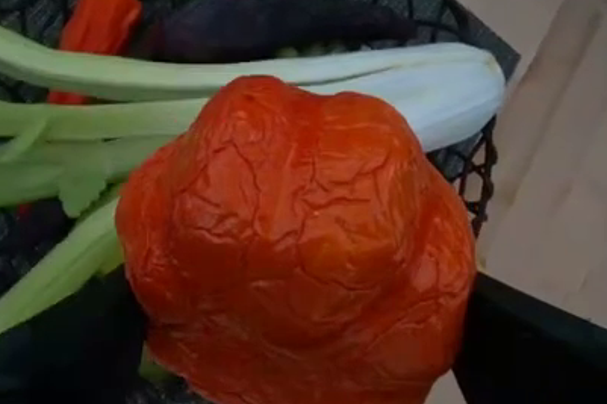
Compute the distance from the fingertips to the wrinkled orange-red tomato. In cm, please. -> 3.7 cm
